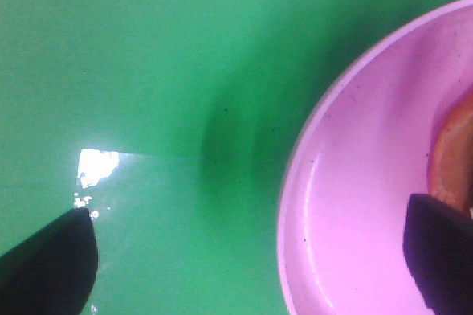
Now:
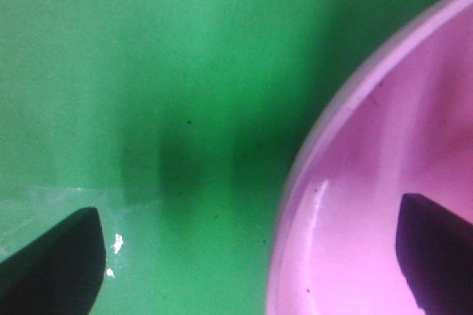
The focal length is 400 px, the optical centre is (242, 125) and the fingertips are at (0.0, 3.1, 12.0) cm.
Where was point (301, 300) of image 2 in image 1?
[299, 247]
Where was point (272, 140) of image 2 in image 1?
[283, 125]
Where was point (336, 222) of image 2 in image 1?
[326, 188]
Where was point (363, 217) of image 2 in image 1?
[346, 185]
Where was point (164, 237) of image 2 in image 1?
[200, 196]
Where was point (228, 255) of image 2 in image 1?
[246, 212]
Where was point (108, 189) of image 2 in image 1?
[165, 156]
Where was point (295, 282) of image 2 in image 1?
[296, 232]
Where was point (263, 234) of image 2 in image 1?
[273, 196]
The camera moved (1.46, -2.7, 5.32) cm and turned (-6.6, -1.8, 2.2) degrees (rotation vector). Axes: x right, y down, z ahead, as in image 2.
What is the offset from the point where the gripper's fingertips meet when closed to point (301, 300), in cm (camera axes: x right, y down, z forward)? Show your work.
In image 1: (299, 247)
Lens distortion: small
Without the rotation = (299, 247) rotated by (6.6, 1.8, -2.2) degrees = (314, 196)
Shift in y = 196 - 300 = -104 px
Pixels from centre = 196 - 125 = 71 px
Depth = (focal length × move down - pixels from centre × move ahead) / shift = (400 × (-2.7) - 71 × 5.32) / (-104) = (-1080 - 377.72) / (-104) = -1457.72 / (-104) = 14.0 cm
Right of the camera = (x - centre x) × depth / focal length = (301 - 242) × 14.0 / 400 = 2.1 cm
Down from the camera = (y - centre y) × depth / focal length = (300 - 125) × 14.0 / 400 = 6.1 cm
Offset = (right, down, depth) - fingertips = (2.1, 6.1, 14.0) - (0.0, 3.1, 12.0) = (2.1, 3.0, 2.0) cm
Between the fingers? no
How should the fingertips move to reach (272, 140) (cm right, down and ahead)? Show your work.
In image 1: (283, 125)
Lens distortion: small
Without the rotation = (283, 125) rotated by (6.6, 1.8, -2.2) degrees = (295, 77)
Shift in y = 77 - 140 = -63 px
Pixels from centre = 77 - 125 = -48 px
Depth = (focal length × move down - pixels from centre × move ahead) / shift = (400 × (-2.7) - (-48) × 5.32) / (-63) = (-1080 - (-255.36)) / (-63) = -824.64 / (-63) = 13.1 cm
Right of the camera = (x - centre x) × depth / focal length = (272 - 242) × 13.1 / 400 = 1.0 cm
Down from the camera = (y - centre y) × depth / focal length = (140 - 125) × 13.1 / 400 = 0.5 cm
Offset = (right, down, depth) - fingertips = (1.0, 0.5, 13.1) - (0.0, 3.1, 12.0) = (1.0, -2.6, 1.1) cm
Between the fingers? no
